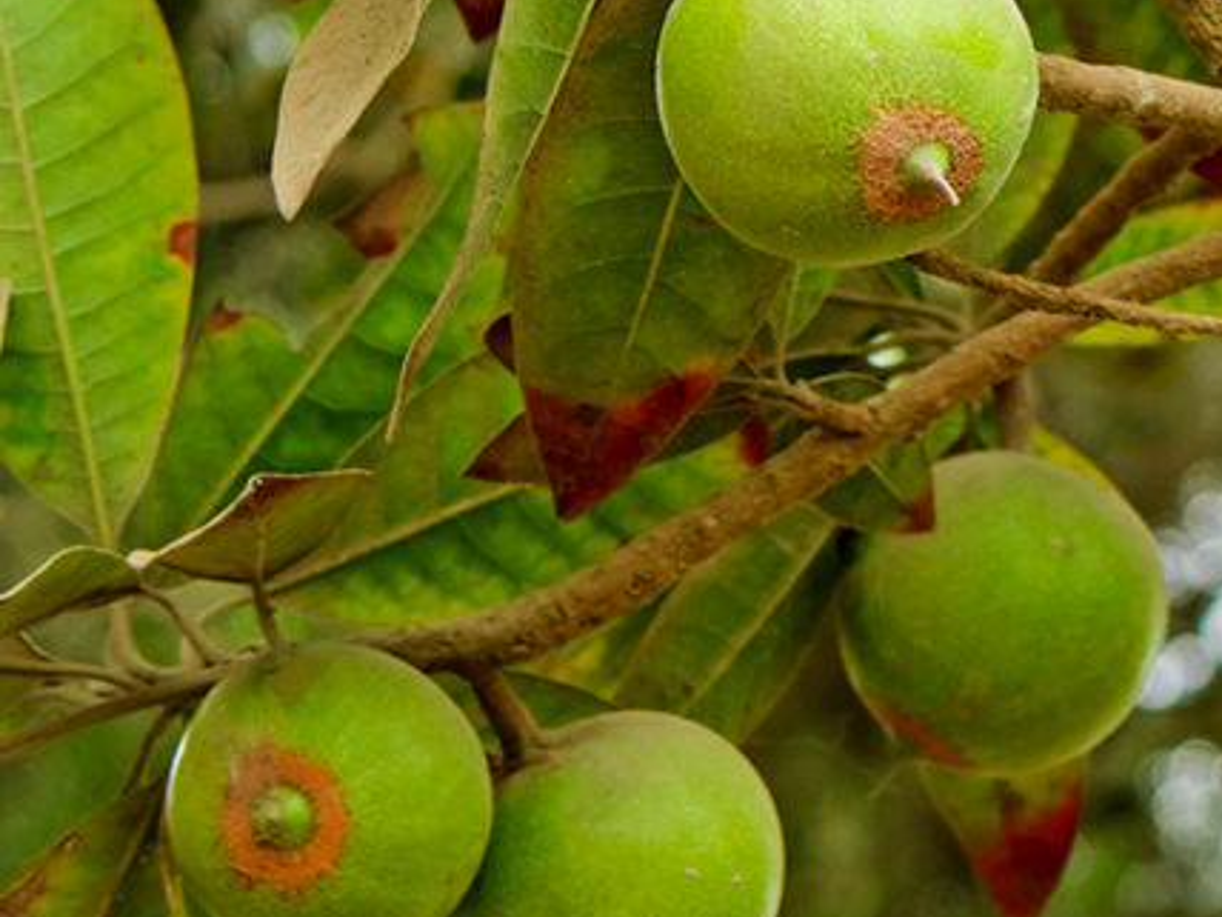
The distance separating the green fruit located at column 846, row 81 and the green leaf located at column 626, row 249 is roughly 8.6 centimetres.
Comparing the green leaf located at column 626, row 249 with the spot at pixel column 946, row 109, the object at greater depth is the green leaf located at column 626, row 249.
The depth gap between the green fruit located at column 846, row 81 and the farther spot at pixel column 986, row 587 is 15.9 centimetres.
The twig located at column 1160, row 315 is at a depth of 45.0 centimetres.
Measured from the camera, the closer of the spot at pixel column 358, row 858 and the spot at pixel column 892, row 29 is the spot at pixel column 892, row 29.
